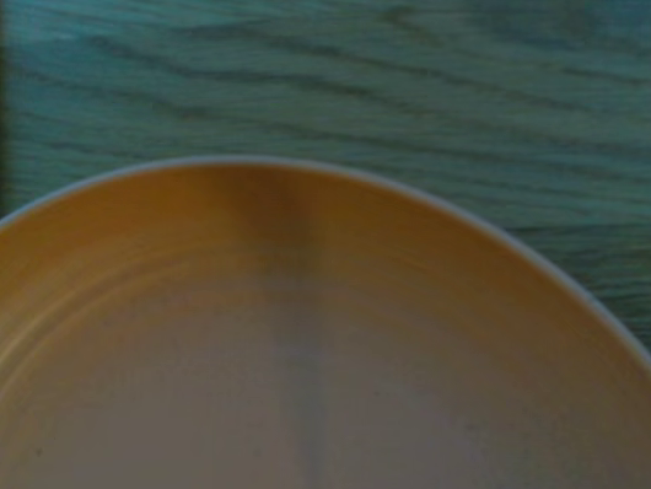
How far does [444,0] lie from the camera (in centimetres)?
15.1

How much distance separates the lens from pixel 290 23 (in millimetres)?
160

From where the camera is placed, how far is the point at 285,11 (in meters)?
0.16

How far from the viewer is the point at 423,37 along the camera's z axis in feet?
0.50

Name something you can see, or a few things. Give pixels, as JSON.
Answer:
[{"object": "plate", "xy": [323, 413]}]
